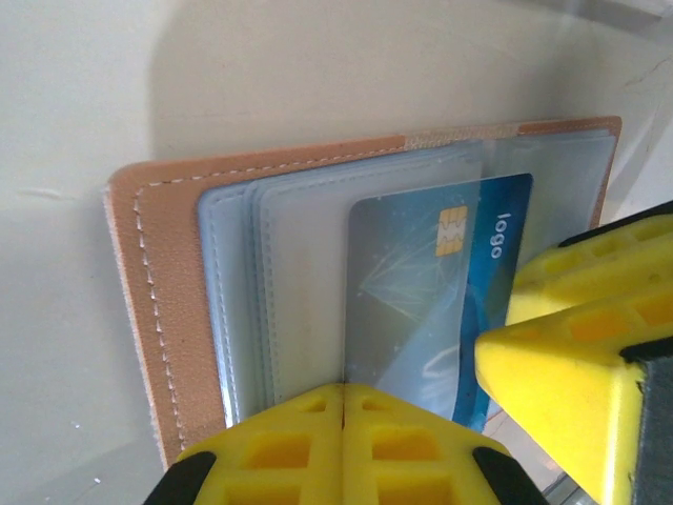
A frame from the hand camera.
estimated depth of the spot at pixel (639,299): 8.5 cm
true distance the spot at pixel (652,386) to the spot at pixel (489,281): 4.4 cm
the spot at pixel (258,396) z-depth: 7.8 cm
the spot at pixel (652,386) or the spot at pixel (489,281) farther away: The spot at pixel (489,281)
measured distance the spot at pixel (258,396) to the spot at pixel (480,459): 4.0 cm
